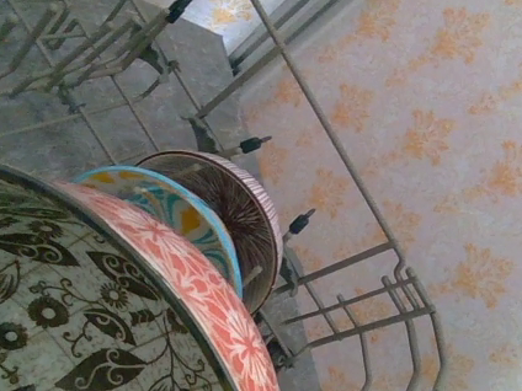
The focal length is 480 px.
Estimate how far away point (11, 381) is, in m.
0.135
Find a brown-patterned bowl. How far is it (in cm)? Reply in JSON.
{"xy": [232, 191], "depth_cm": 26.6}
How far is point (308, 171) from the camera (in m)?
0.554
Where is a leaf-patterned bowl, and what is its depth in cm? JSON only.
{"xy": [56, 335], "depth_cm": 13.4}
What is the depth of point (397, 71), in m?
0.481
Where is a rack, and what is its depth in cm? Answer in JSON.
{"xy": [53, 31], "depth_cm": 36.9}
